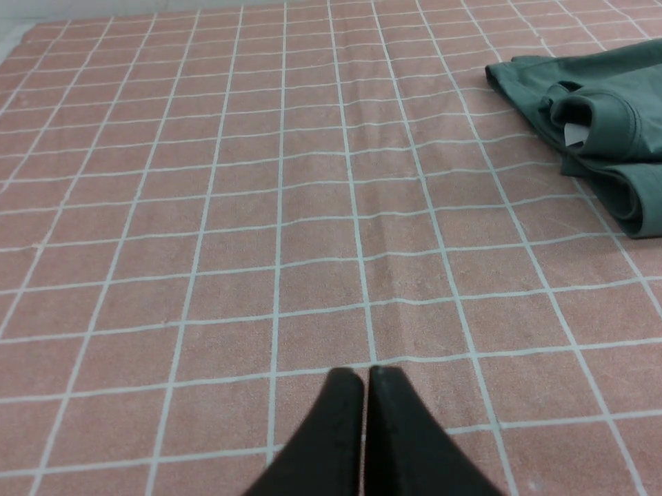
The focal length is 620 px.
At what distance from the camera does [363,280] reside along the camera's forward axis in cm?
33.8

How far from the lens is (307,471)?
7.9cm

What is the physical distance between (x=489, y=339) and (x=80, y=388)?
7.63 inches

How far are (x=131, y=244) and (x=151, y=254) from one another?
0.017 metres

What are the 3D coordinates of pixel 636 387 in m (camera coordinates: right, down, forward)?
(0.137, 0.063, 0.276)

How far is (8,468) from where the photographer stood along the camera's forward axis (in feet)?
0.852

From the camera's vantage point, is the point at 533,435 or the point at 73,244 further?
the point at 73,244

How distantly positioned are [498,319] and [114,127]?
324 mm

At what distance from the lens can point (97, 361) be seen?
30.2 cm

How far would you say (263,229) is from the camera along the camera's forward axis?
1.231 ft

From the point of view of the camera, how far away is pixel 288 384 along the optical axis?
0.286 m

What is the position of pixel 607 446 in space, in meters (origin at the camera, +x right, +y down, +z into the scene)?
(0.114, 0.082, 0.254)

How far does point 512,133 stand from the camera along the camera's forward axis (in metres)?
0.450

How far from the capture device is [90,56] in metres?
0.582

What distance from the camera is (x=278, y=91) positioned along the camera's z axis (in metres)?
0.514

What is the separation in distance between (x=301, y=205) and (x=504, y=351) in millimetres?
161

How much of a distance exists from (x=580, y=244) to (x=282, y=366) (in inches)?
7.29

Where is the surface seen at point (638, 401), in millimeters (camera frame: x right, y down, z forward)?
(135, 68, 270)

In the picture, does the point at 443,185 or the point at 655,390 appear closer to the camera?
the point at 655,390

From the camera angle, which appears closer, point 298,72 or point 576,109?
point 576,109

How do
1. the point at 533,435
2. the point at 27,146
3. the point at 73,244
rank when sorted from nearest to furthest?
the point at 533,435 → the point at 73,244 → the point at 27,146

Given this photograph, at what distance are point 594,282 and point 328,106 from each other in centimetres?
25.4

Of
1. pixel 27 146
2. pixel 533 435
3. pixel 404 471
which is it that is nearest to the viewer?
pixel 404 471
